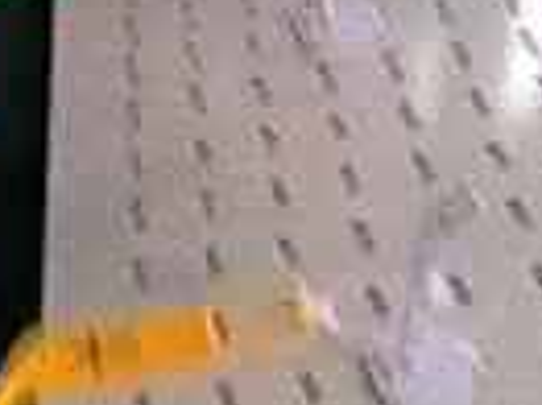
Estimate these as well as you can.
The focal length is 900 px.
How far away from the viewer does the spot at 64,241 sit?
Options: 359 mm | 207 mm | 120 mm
359 mm
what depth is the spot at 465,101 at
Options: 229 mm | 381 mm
381 mm
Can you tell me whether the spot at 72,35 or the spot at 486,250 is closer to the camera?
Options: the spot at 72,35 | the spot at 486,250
the spot at 486,250
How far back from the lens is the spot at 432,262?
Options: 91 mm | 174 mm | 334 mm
334 mm
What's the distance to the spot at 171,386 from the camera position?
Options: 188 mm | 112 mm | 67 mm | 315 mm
315 mm
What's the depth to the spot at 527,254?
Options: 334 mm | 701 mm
334 mm
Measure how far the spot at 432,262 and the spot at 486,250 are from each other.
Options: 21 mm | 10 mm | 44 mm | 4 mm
21 mm
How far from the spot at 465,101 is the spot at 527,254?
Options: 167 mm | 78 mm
78 mm
